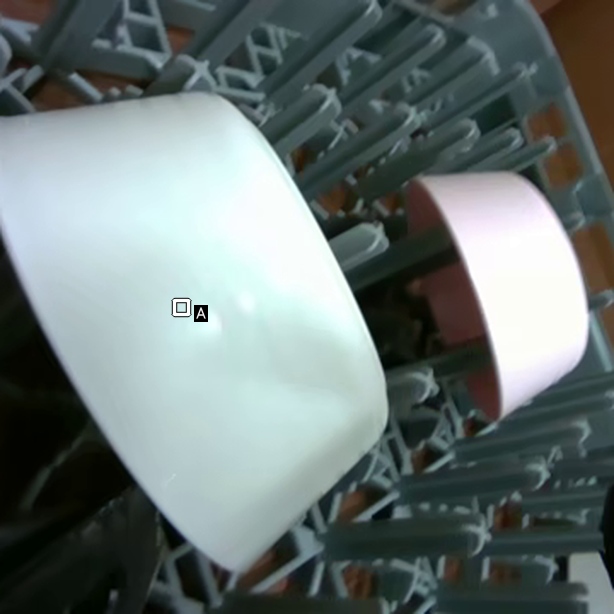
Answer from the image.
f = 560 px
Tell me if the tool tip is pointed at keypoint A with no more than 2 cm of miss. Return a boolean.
False

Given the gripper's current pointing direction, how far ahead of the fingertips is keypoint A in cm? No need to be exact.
Keypoint A: 1 cm.

